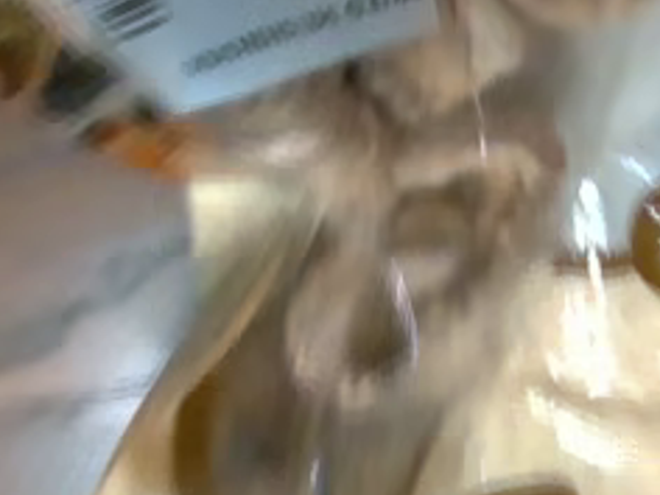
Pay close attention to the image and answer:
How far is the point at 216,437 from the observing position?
14.6cm

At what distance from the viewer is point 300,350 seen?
0.146m

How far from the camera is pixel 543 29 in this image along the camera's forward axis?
0.124 meters

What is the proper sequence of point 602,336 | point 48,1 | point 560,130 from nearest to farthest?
point 48,1 → point 560,130 → point 602,336

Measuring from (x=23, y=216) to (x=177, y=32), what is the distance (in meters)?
0.081

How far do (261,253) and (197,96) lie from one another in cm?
4.9

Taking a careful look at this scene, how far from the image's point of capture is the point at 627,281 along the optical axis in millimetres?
158

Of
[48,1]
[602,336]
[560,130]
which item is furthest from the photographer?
[602,336]

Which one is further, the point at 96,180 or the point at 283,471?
the point at 96,180

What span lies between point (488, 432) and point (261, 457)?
0.156 ft

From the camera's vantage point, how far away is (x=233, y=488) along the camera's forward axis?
5.74 inches

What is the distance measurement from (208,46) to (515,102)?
0.045 m

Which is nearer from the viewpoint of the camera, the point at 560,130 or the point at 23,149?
the point at 560,130

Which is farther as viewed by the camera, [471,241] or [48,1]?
[471,241]

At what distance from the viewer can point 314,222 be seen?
0.140 m

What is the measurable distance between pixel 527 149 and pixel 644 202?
3.1cm

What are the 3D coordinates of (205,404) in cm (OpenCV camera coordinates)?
(-1.9, 2.5, 14.7)

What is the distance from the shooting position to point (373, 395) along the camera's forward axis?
148 mm

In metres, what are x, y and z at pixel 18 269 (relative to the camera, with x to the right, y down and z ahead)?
(-0.060, 0.004, 0.183)

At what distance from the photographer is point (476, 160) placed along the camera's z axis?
0.132m

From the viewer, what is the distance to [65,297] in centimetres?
18.4

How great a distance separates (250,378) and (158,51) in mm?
57

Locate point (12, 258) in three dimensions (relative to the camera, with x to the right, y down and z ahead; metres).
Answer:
(-0.061, 0.002, 0.183)
